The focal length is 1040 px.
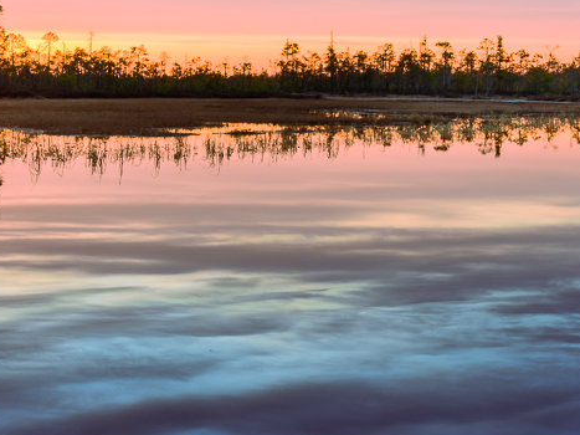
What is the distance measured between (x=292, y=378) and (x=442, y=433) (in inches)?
105

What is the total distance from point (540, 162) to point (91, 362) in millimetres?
37782

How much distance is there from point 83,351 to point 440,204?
19.4 metres

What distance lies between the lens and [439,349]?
1588 cm

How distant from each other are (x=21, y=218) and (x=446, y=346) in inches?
651

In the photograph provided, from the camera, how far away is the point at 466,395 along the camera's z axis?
1375cm

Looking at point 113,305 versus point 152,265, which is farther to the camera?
point 152,265

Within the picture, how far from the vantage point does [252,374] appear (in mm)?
14497

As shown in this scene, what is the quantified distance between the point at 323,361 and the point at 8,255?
34.7ft

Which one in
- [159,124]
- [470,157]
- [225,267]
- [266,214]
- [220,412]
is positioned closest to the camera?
[220,412]

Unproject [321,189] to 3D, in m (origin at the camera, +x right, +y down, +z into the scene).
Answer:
(1.08, -0.96, 36.36)

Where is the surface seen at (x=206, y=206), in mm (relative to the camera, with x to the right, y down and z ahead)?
(-2517, -312, 31378)

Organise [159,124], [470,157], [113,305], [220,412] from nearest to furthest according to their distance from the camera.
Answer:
[220,412] → [113,305] → [470,157] → [159,124]

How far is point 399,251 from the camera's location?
2411 cm

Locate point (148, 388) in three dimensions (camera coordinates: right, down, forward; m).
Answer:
(-1.90, 2.29, 13.79)

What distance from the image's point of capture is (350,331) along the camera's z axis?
16.9 metres

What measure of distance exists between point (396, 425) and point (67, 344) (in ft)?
18.7

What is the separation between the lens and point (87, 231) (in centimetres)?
2667

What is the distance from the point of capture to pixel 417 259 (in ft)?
76.0

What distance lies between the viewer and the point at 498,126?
79558 millimetres

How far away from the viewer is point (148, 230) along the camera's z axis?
26830 mm

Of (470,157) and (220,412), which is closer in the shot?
(220,412)

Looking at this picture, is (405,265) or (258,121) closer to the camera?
(405,265)
